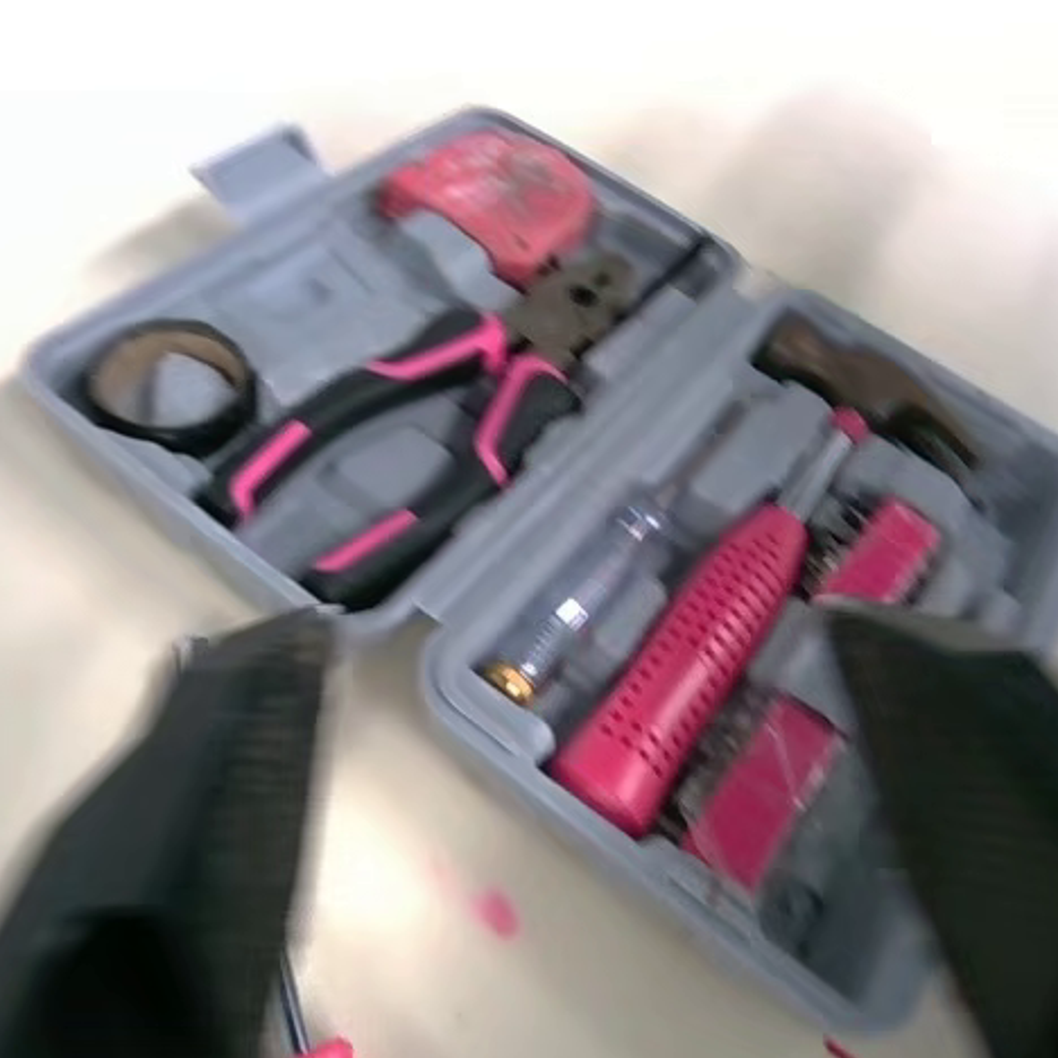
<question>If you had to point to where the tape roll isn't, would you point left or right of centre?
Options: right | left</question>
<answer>right</answer>
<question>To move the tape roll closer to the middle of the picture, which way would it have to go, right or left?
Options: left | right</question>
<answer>right</answer>
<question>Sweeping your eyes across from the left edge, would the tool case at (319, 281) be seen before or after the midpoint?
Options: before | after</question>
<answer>before</answer>
